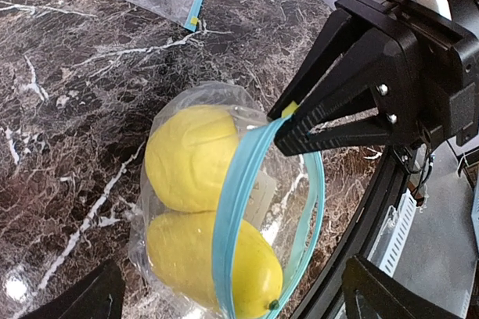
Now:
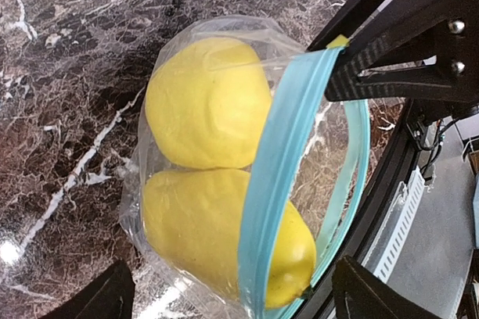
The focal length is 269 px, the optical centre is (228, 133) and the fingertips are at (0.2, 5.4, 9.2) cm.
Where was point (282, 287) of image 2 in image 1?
[253, 300]
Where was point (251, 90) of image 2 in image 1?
[225, 151]
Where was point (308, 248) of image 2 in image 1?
[276, 271]
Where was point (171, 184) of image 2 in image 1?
[168, 226]
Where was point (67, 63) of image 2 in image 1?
[77, 122]
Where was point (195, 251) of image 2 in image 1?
[187, 276]
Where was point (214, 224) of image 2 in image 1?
[201, 255]
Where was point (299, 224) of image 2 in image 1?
[268, 253]
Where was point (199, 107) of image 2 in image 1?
[185, 166]
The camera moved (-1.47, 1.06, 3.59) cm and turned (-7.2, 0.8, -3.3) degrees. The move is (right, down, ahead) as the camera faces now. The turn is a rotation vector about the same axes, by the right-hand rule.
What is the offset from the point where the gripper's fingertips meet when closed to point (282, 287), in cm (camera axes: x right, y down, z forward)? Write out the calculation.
Same point in image 1: (253, 300)
Lens distortion: too large to triangulate
Estimated depth ≈ 9.5 cm
Right of the camera ≈ 2.2 cm
Down from the camera ≈ 6.2 cm
From the fingertips = (right, down, depth) − fingertips = (2.2, 6.2, 9.5) − (0.2, 5.4, 9.2) = (2.0, 0.8, 0.3) cm
Between the fingers? yes
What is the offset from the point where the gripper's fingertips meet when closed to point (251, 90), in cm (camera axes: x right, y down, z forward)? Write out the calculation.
Same point in image 1: (225, 151)
Lens distortion: small
Without the rotation = (225, 151) rotated by (7.2, -0.8, 3.3) degrees = (221, 117)
Shift in x = 221 − 251 = -30 px
Pixels from centre = 221 − 228 = -7 px
Depth = (focal length × move right − pixels from centre × move ahead) ÷ shift = (269 × (-1.47) − (-7) × 3.59) ÷ (-30) = (-395.43 − (-25.13)) ÷ (-30) = -370.3 ÷ (-30) = 12.3 cm
Right of the camera = (x − centre x) × depth ÷ focal length = (251 − 228) × 12.3 ÷ 269 = 1.1 cm
Down from the camera = (y − centre y) × depth ÷ focal length = (90 − 133) × 12.3 ÷ 269 = -2.0 cm
From the fingertips = (right, down, depth) − fingertips = (1.1, -2.0, 12.3) − (0.2, 5.4, 9.2) = (0.9, -7.4, 3.1) cm
Between the fingers? no
